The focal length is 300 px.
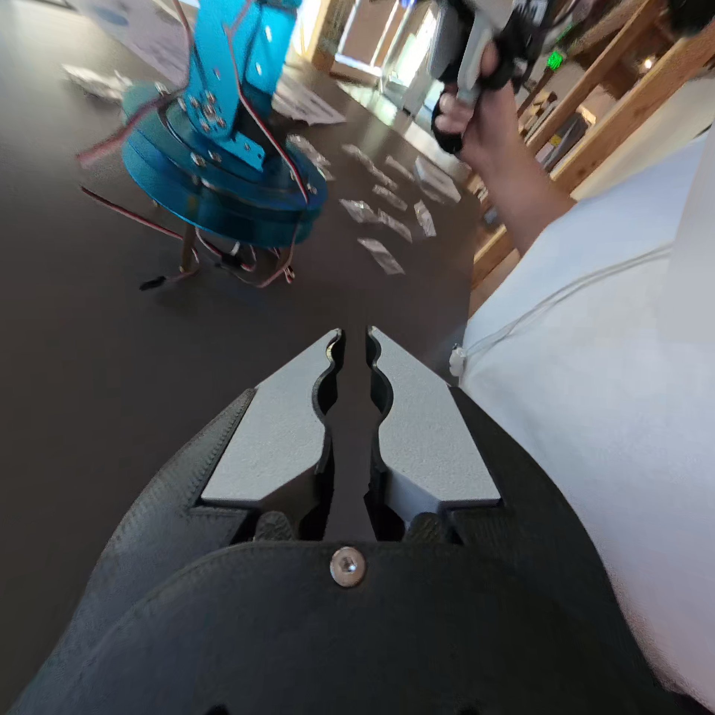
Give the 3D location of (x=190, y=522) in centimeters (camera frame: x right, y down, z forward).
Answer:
(-3.4, 3.3, 6.0)

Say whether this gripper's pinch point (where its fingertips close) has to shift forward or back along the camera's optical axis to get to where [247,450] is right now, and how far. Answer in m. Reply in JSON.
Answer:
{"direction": "back", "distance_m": 0.077}

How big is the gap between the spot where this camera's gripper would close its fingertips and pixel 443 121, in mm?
332

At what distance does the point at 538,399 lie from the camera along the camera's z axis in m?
0.211

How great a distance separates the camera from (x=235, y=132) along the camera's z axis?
0.546 feet

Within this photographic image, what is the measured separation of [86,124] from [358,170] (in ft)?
1.230

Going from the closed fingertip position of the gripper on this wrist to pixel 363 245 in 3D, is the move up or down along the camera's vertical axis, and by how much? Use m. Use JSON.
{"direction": "up", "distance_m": 0.119}

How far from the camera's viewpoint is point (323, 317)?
0.818ft

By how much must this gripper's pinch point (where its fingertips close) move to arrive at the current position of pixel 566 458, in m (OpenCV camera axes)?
(0.126, 0.075, 0.028)

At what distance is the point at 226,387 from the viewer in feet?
0.564

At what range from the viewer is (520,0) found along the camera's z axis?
1.022 feet

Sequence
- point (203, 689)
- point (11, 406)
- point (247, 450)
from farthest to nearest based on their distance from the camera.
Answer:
point (11, 406) > point (247, 450) > point (203, 689)

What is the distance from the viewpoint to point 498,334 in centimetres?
27.4

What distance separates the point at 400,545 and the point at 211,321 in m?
0.181

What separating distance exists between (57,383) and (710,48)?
10.528ft

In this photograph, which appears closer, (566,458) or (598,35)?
(566,458)

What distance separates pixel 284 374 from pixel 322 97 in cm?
83.9

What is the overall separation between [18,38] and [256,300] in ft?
1.070

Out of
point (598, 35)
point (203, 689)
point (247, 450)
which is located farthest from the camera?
point (598, 35)

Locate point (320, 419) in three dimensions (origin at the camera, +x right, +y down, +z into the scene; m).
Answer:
(-0.010, 0.017, 0.084)

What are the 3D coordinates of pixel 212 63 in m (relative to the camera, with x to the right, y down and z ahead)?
(-0.069, -0.139, 0.142)

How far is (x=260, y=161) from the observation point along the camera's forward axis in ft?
0.577

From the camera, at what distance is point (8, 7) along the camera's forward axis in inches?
11.06

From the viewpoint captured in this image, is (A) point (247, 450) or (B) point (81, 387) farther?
(B) point (81, 387)

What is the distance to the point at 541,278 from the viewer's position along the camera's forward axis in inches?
10.46

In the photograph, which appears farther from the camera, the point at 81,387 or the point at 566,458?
the point at 566,458

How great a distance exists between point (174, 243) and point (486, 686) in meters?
0.262
